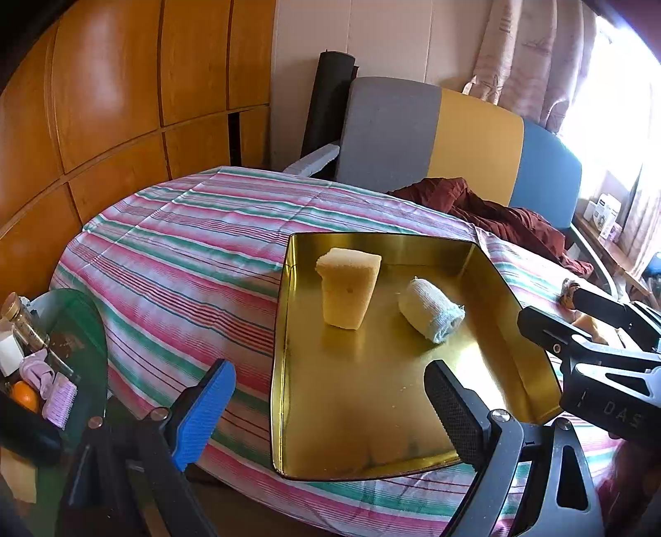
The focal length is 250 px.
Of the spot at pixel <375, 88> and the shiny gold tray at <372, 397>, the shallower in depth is the shiny gold tray at <372, 397>.
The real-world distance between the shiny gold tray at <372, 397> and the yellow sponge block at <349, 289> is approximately 10 cm.
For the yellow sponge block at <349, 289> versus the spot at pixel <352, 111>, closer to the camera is the yellow sponge block at <349, 289>.
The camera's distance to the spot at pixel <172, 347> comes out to 24 cm.
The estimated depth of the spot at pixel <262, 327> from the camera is 27 cm.
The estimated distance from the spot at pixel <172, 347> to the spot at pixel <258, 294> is 12 cm.
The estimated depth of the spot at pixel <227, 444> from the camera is 18 cm.
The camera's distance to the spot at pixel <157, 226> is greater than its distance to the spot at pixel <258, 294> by 11 cm.
